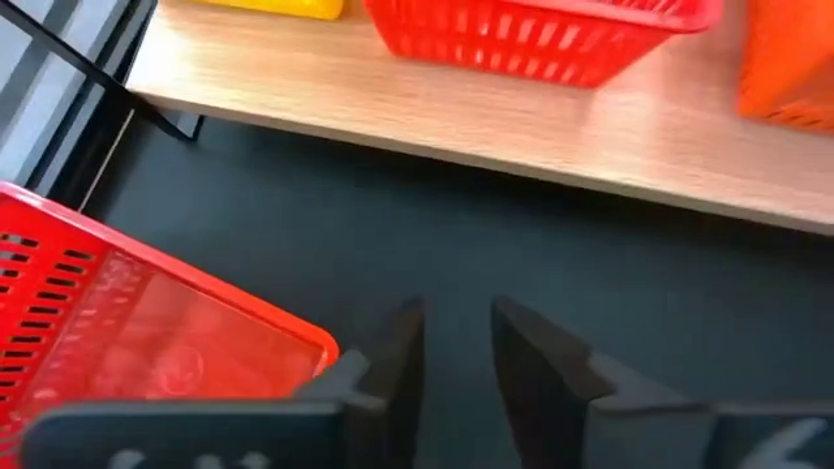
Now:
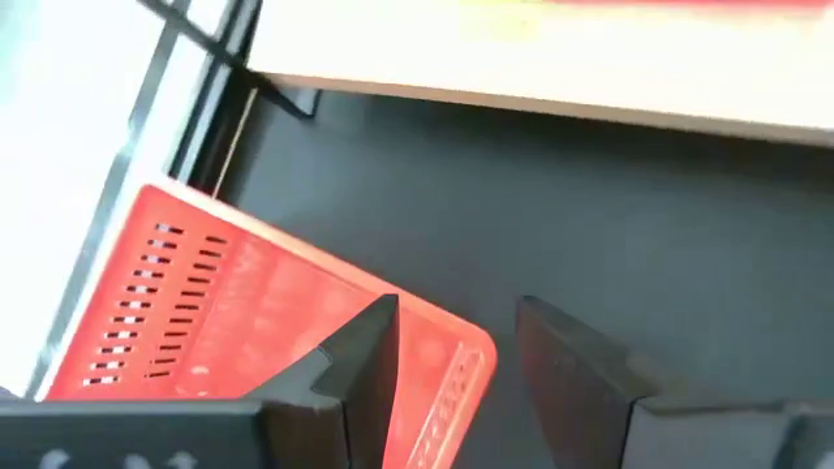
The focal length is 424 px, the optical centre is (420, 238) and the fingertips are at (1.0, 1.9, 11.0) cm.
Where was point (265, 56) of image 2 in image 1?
[145, 81]
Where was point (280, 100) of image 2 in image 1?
[161, 123]
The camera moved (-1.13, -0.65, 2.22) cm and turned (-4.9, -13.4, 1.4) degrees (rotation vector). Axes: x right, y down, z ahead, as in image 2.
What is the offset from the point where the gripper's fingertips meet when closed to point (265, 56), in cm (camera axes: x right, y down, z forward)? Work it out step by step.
Match in image 1: (145, 81)
Lens distortion: small
Corrected for the turn = (145, 81) rotated by (4.9, 13.4, -1.4) degrees = (259, 64)
Shift in y = 64 - 56 = 8 px, too small to triangulate
Estimated depth ≈ 18.0 cm
Right of the camera = (x - centre x) · depth / focal length = (265 - 420) · 18.0 / 424 = -6.6 cm
Down from the camera = (y - centre y) · depth / focal length = (56 - 238) · 18.0 / 424 = -7.7 cm
Offset = (right, down, depth) - fingertips = (-6.6, -7.7, 18.0) - (1.0, 1.9, 11.0) = (-7.6, -9.6, 7.0) cm
Would closing now pinch that exact spot? no
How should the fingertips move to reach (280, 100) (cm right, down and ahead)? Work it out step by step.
Match in image 1: (161, 123)
Lens distortion: small
Corrected for the turn = (161, 123) rotated by (4.9, 13.4, -1.4) degrees = (275, 102)
Shift in x = 275 - 280 = -5 px, too small to triangulate
Estimated depth ≈ 20.5 cm
Right of the camera = (x - centre x) · depth / focal length = (280 - 420) · 20.5 / 424 = -6.8 cm
Down from the camera = (y - centre y) · depth / focal length = (100 - 238) · 20.5 / 424 = -6.7 cm
Offset = (right, down, depth) - fingertips = (-6.8, -6.7, 20.5) - (1.0, 1.9, 11.0) = (-7.8, -8.6, 9.5) cm
Would closing now pinch that exact spot? no
